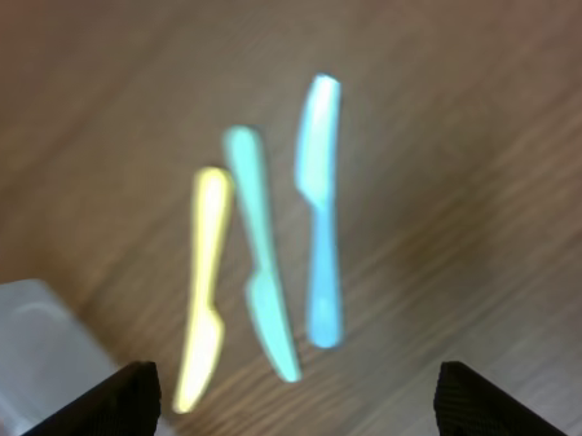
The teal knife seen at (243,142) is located 21 centimetres from the end effector's fingertips.
